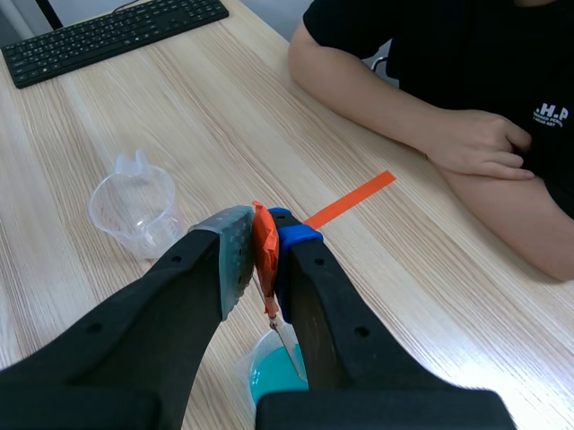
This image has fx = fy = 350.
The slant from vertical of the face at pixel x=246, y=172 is 90°.
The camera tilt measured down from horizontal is 60°.
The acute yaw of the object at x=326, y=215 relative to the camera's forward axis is 59°.
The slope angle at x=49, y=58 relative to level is 3°.
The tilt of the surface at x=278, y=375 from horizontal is 6°.
